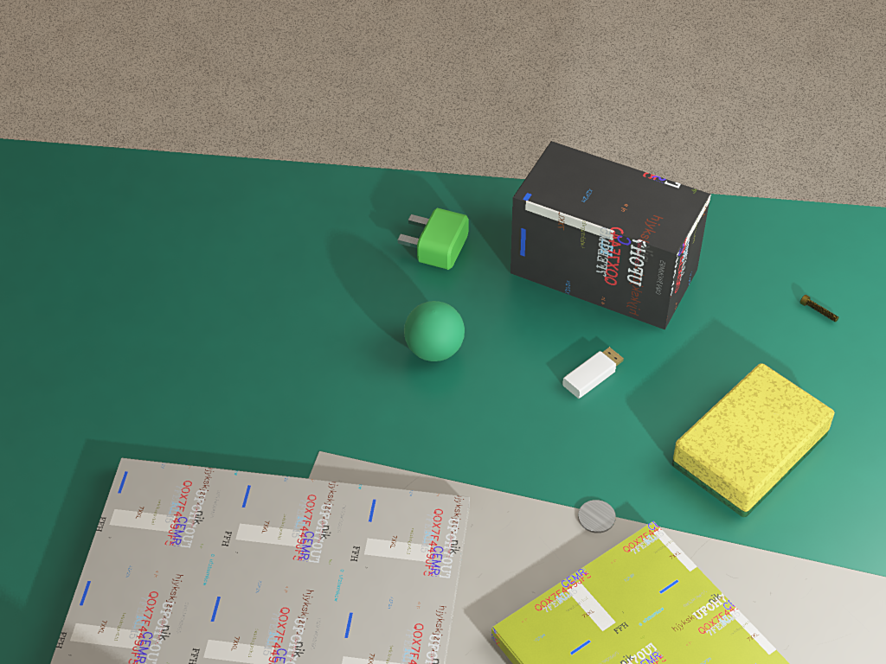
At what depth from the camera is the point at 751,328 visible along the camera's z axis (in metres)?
1.049

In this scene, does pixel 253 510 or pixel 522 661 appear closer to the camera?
pixel 522 661

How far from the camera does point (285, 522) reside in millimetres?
934

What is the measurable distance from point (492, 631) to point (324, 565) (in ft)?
0.377

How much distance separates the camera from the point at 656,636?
0.878 metres

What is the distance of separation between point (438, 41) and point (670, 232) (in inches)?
57.23

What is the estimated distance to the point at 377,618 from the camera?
0.889m

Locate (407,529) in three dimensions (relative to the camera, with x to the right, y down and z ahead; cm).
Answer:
(-2.3, 12.7, 93.0)

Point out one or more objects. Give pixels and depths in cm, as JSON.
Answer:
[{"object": "coin", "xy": [596, 516], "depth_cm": 94.6}, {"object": "box", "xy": [607, 233], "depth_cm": 100.5}]

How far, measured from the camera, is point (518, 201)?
3.363 feet

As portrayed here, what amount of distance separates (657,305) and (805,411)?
0.132 meters

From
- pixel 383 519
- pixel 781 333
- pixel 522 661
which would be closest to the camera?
pixel 522 661

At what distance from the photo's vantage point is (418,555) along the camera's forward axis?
917 mm

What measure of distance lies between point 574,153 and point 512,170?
44.88 inches

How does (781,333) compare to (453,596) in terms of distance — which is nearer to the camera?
(453,596)

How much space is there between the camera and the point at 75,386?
3.362 feet

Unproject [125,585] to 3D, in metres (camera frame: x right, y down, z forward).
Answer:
(-0.199, 0.159, 0.906)

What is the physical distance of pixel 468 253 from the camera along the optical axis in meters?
1.101
